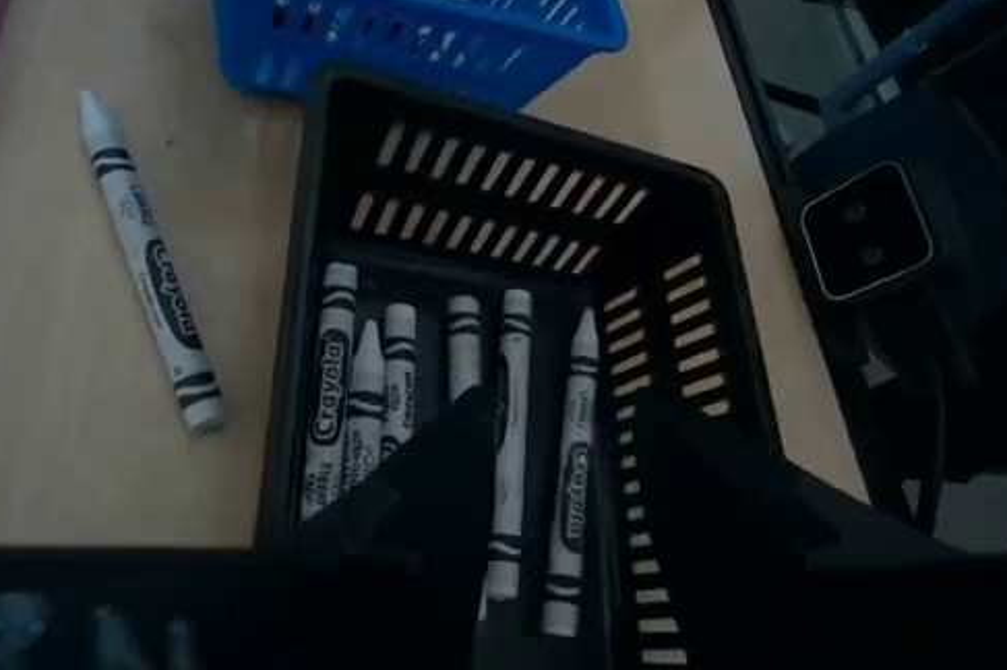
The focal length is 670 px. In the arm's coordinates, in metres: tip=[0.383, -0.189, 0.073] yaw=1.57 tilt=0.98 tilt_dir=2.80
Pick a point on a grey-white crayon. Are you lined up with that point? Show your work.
Grey-white crayon: pixel (323, 480)
Going straight down, the gripper lands at: (419, 519)
Error right in the image ~ -0.026 m
Error up in the image ~ 0.004 m
Image right, in the arm's axes = (cos(yaw), sin(yaw)) = (cos(1.57), sin(1.57)) = (0.001, 1.000)
Image up, in the arm's axes = (-sin(yaw), cos(yaw)) = (-1.000, 0.001)
Move = error right * image right + error up * image up = -0.026 * (0.001, 1.000) + 0.004 * (-1.000, 0.001) = (-0.004, -0.026) m
New position = tip + move = (0.383, -0.189) + (-0.004, -0.026) = (0.379, -0.215) m
Distance to move = sqrt((-0.004)**2 + (-0.026)**2) = 0.026 m
Lined up (within 0.02 m)? 0.026 >= 0.02, so no
